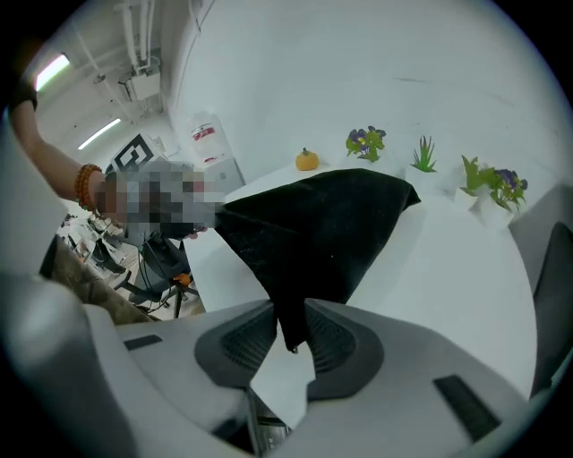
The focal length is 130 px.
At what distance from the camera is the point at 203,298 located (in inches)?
7.24

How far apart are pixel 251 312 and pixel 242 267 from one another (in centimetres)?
14.7

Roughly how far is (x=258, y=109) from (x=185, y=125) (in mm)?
839

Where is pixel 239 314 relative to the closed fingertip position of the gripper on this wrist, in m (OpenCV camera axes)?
(-0.024, 0.000, -0.031)

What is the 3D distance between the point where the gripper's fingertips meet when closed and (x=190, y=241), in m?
0.323

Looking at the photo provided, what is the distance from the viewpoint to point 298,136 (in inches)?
22.01

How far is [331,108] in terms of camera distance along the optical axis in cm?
38.0

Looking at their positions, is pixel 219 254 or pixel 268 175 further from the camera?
pixel 268 175

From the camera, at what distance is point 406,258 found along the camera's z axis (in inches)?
6.45

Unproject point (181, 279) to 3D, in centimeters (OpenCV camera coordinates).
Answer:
(-71.4, 32.1, 73.6)

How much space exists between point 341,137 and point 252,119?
23.58 inches

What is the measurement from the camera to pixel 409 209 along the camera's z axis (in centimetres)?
24.4

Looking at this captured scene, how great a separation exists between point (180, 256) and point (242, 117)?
1.040 metres

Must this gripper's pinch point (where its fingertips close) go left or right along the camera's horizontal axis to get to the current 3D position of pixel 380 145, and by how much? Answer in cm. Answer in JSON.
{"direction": "right", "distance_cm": 25.9}

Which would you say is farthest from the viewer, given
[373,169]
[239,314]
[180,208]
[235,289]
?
[373,169]

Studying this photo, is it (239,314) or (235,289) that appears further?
(235,289)

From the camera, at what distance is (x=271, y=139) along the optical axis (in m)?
0.686

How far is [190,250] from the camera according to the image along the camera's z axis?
28.5 cm

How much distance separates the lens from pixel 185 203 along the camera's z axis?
0.156m

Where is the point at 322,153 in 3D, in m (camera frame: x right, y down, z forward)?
(0.151, -0.342, 0.531)

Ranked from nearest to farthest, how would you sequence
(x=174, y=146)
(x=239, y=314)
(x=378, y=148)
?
1. (x=239, y=314)
2. (x=378, y=148)
3. (x=174, y=146)

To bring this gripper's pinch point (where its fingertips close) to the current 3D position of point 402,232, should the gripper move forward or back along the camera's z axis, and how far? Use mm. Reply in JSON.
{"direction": "forward", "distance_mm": 97}

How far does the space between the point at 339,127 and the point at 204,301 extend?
0.636 metres

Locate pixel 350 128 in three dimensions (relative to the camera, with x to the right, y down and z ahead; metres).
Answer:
(0.221, -0.368, 0.386)

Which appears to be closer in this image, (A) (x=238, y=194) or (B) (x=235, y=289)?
(B) (x=235, y=289)

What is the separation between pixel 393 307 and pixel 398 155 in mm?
452

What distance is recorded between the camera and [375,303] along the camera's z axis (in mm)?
134
